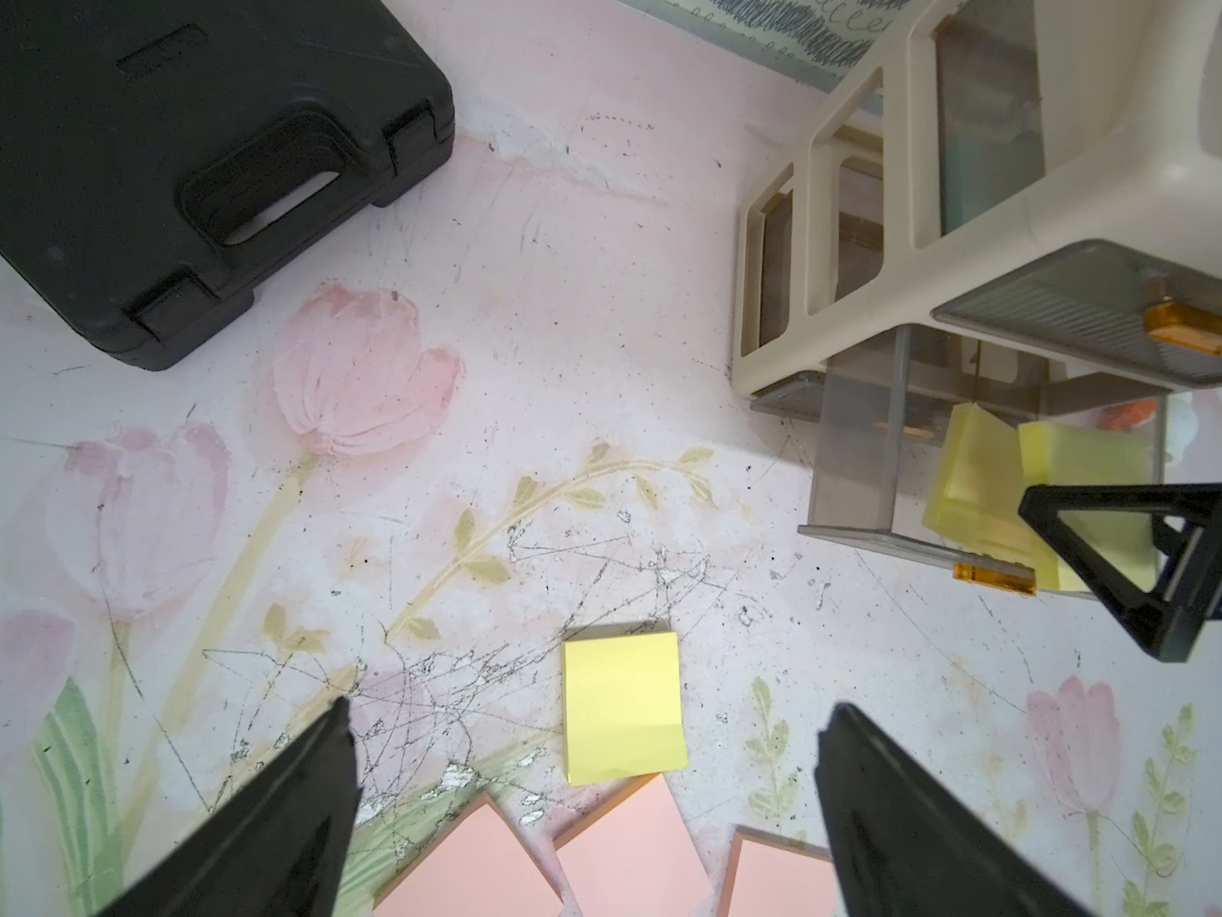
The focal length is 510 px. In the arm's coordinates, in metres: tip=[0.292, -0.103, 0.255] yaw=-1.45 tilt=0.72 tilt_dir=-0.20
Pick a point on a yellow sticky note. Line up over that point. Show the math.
Yellow sticky note: pixel (622, 673)
Spot straight below the gripper: (486, 616)
Error right in the picture ≈ 0.086 m
Error up in the picture ≈ -0.035 m
Picture right, in the arm's axes = (cos(yaw), sin(yaw)) = (cos(-1.45), sin(-1.45)) = (0.121, -0.993)
Picture up, in the arm's axes = (-sin(yaw), cos(yaw)) = (0.993, 0.121)
Move = error right × picture right + error up × picture up = 0.086 × (0.121, -0.993) + (-0.035) × (0.993, 0.121) = (-0.024, -0.090) m
New position = tip + move = (0.292, -0.103) + (-0.024, -0.090) = (0.268, -0.193) m
Distance to move = √((-0.024)² + (-0.090)²) = 0.093 m
Lined up already (within 0.02 m)? 0.093 ≥ 0.02, so no
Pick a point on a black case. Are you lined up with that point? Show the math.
Black case: pixel (113, 128)
Spot straight below the gripper: (486, 616)
Error right in the picture ≈ -0.193 m
Error up in the picture ≈ 0.224 m
Picture right, in the arm's axes = (cos(yaw), sin(yaw)) = (cos(-1.45), sin(-1.45)) = (0.121, -0.993)
Picture up, in the arm's axes = (-sin(yaw), cos(yaw)) = (0.993, 0.121)
Move = error right × picture right + error up × picture up = -0.193 × (0.121, -0.993) + 0.224 × (0.993, 0.121) = (0.199, 0.219) m
New position = tip + move = (0.292, -0.103) + (0.199, 0.219) = (0.491, 0.116) m
Distance to move = √(0.199² + 0.219²) = 0.296 m
Lined up (within 0.02 m)? 0.296 ≥ 0.02, so no
